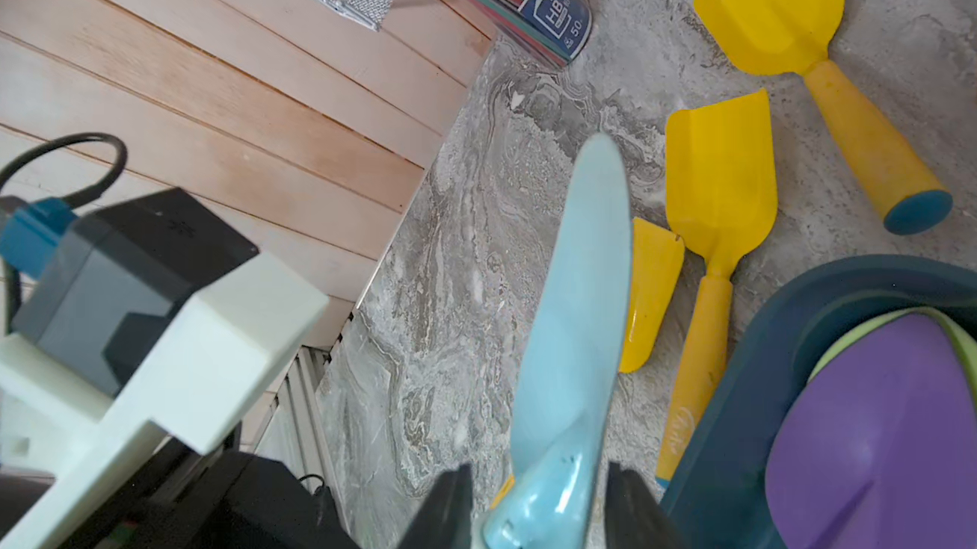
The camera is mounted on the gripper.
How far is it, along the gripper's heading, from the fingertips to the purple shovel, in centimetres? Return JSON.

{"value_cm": 6.6}

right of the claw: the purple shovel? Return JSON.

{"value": true}

